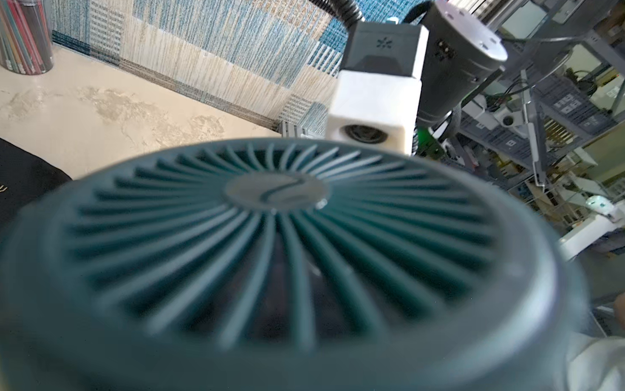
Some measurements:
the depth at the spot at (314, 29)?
624 millimetres
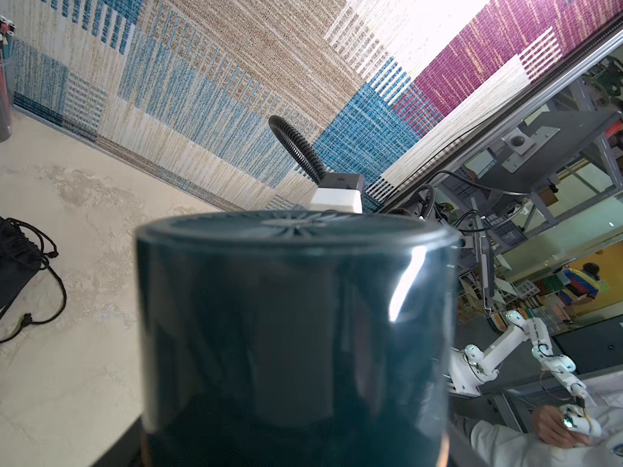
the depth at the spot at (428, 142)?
654 millimetres
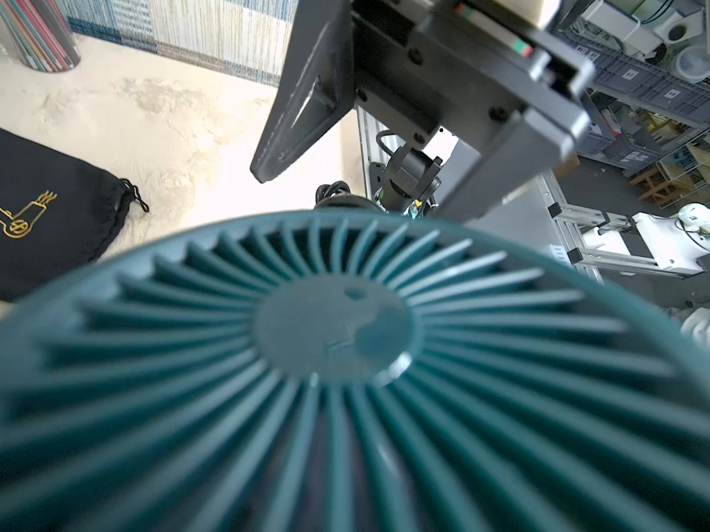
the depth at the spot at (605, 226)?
794 millimetres
